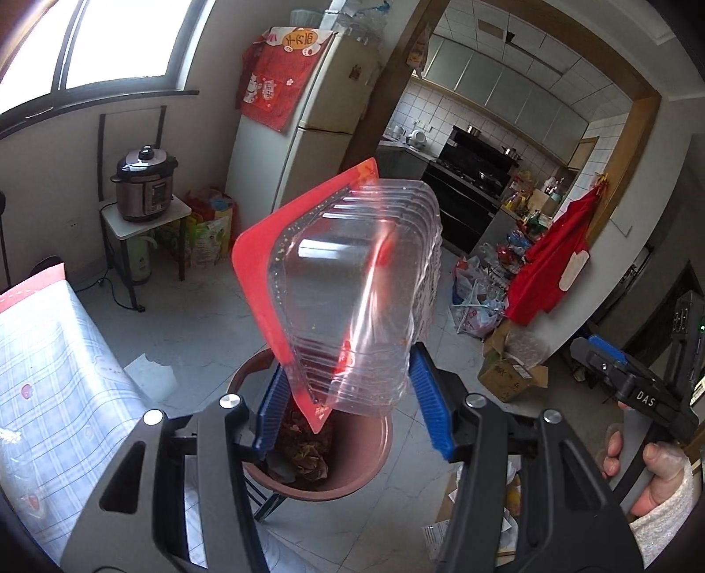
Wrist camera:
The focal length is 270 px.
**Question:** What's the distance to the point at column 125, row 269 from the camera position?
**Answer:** 34.6 in.

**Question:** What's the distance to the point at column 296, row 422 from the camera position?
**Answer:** 19.3 in.

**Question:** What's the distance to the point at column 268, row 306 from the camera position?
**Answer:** 3.4 in.

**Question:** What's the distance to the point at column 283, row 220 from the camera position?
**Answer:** 3.4 in.

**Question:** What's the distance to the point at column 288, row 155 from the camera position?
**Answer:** 46.6 in.

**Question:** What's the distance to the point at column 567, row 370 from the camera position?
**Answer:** 83.1 in.

